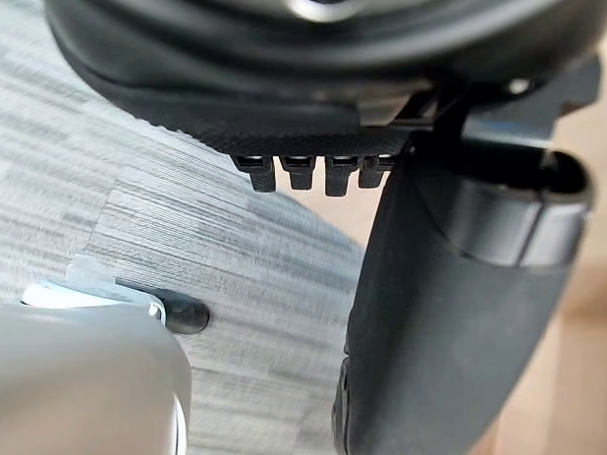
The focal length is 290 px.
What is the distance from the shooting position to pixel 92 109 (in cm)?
56.9

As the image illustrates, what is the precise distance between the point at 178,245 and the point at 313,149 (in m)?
0.558

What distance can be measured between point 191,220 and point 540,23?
24.00 inches

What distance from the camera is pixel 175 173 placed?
59.9 centimetres

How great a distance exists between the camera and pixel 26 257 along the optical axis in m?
0.501

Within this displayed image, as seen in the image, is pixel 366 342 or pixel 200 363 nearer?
pixel 366 342

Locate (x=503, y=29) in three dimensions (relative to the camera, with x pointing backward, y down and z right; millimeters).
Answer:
(-41, -27, 28)

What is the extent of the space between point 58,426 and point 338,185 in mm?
140

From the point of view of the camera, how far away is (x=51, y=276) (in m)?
0.509

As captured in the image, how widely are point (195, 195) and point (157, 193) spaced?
0.068m

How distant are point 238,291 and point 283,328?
12.4 centimetres

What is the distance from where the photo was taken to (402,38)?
4.2 cm

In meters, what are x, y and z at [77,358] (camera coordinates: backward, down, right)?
(-0.096, 0.042, -0.073)

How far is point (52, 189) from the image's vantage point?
52.9 centimetres

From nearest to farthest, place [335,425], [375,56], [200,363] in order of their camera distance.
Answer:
[375,56] < [335,425] < [200,363]

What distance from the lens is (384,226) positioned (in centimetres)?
6.0

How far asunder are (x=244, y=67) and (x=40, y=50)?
74.7cm

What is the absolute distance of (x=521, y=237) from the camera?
0.143 feet

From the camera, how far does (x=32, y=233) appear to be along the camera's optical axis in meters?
0.510

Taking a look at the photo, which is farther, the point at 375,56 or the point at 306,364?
the point at 306,364

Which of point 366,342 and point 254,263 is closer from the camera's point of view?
point 366,342

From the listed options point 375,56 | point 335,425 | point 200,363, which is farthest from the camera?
point 200,363

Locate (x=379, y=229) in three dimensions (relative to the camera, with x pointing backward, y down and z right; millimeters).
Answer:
(-63, 0, 17)
